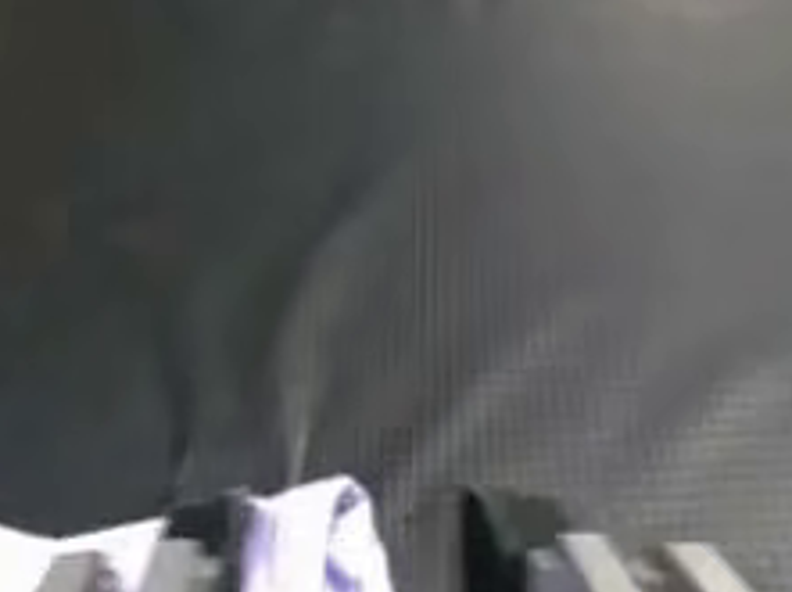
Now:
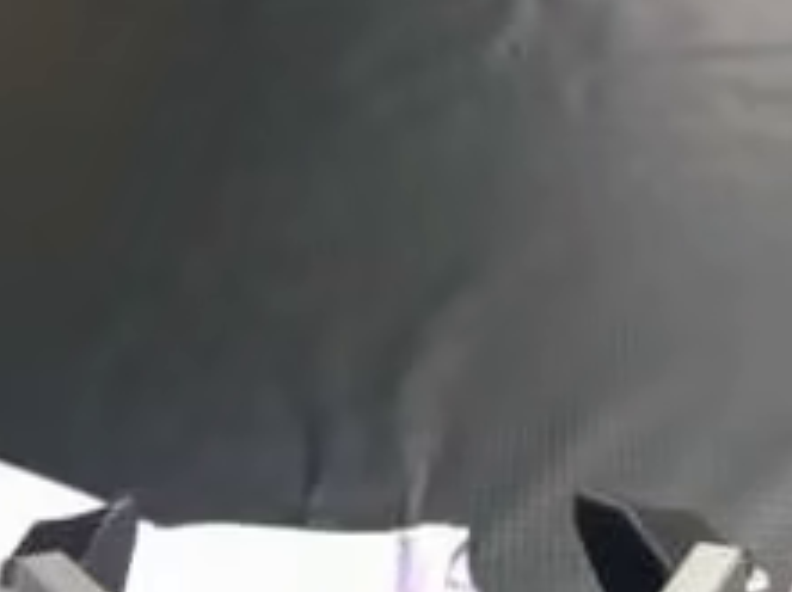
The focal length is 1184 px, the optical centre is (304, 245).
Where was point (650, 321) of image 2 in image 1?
[558, 238]
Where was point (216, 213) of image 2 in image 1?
[74, 152]
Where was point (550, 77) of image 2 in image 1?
out of view
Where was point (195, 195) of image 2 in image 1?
[50, 133]
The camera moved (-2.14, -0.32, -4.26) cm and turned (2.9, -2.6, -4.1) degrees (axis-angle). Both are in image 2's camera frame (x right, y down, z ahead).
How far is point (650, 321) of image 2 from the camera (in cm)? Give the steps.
Match in image 1: (558, 238)
Lens distortion: small
Corrected for the turn = (558, 238) rotated by (-2.9, 2.6, 4.1) degrees = (613, 319)
Parallax in x = 613 - 650 = -37 px
Pixels from centre = 613 - 304 = 309 px
Depth = (focal length * move right - pixels from centre * move ahead) / parallax = (1184 * (-2.14) - 309 * (-4.26)) / (-37) = (-2533.76 - (-1316.34)) / (-37) = -1217.42 / (-37) = 32.9 cm
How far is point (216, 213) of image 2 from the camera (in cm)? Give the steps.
Match in image 1: (74, 152)
Lens distortion: small
Corrected for the turn = (74, 152) rotated by (-2.9, 2.6, 4.1) degrees = (135, 198)
Parallax in x = 135 - 216 = -81 px
Pixels from centre = 135 - 304 = -169 px
Depth = (focal length * move right - pixels from centre * move ahead) / parallax = (1184 * (-2.14) - (-169) * (-4.26)) / (-81) = (-2533.76 - 719.94) / (-81) = -3253.7 / (-81) = 40.2 cm
